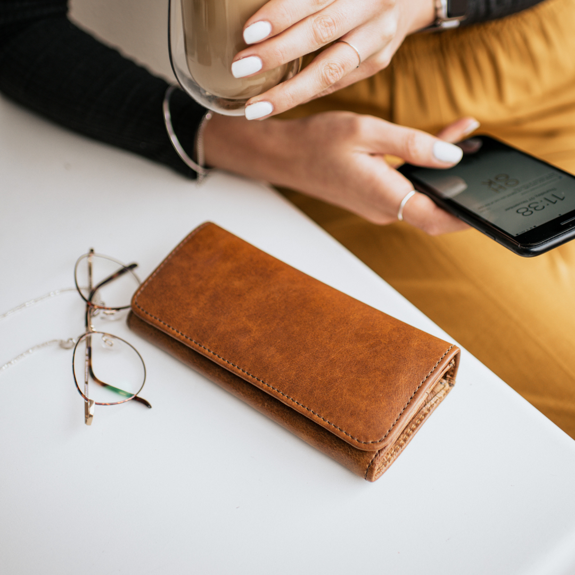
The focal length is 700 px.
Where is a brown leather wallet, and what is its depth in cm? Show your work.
Location: (296, 349)
Edge pixels: (153, 273), (427, 416)
Size in the image = √((427 - 153)² + (416 - 273)²) = 309 px
Real size ≈ 16.0 cm
Distance from the camera = focal length · real size / size in the image = 700 · 16.0 / 309 = 36.2 cm
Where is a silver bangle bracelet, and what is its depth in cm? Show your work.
Location: (177, 144)
Edge pixels: (166, 90), (203, 178)
Size in the image = √((203 - 166)² + (178 - 90)²) = 95 px
Real size ≈ 6.8 cm
Distance from the camera = focal length · real size / size in the image = 700 · 6.8 / 95 = 50.1 cm
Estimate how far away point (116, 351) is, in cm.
39.3
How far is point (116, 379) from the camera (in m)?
0.380
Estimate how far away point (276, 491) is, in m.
0.345
